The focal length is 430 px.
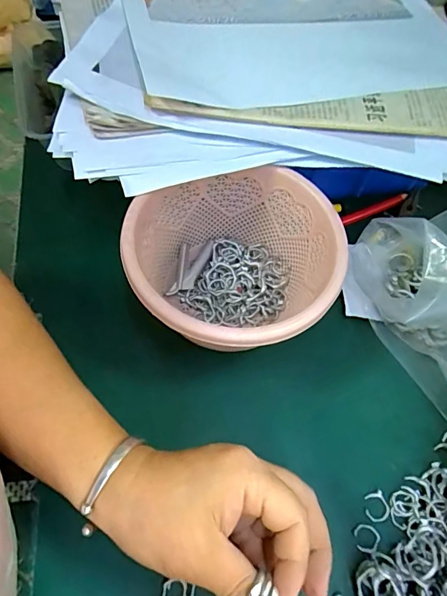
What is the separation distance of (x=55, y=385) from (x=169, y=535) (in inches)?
4.01

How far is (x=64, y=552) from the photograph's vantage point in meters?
0.267

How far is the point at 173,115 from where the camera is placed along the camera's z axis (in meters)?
0.315

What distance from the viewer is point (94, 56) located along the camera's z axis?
33.7 cm

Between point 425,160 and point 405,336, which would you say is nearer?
point 425,160

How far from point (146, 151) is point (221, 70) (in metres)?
0.138

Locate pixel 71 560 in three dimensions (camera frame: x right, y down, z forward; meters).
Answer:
(-0.095, 0.163, 0.266)

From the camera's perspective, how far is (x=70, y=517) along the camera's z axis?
0.277m

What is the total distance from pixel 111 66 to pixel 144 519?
322 millimetres

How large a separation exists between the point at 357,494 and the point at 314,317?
0.445 feet

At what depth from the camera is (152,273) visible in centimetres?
33.4

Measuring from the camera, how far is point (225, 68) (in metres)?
0.386

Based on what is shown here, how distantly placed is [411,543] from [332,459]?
0.069 m

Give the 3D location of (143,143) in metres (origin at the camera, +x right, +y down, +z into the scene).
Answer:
(-0.058, -0.113, 0.311)

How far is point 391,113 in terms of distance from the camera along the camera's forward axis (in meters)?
0.321

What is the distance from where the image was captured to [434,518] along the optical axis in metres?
0.284

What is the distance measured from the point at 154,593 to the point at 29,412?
0.138 metres

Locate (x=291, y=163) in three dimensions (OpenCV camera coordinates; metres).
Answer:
(0.050, -0.099, 0.314)

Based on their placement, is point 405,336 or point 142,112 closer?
point 142,112

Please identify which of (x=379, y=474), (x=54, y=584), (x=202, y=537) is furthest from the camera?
(x=379, y=474)

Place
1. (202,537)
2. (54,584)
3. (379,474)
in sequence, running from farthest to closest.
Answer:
1. (379,474)
2. (54,584)
3. (202,537)

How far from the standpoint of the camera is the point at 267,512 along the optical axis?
20.8 cm

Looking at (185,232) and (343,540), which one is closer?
(343,540)
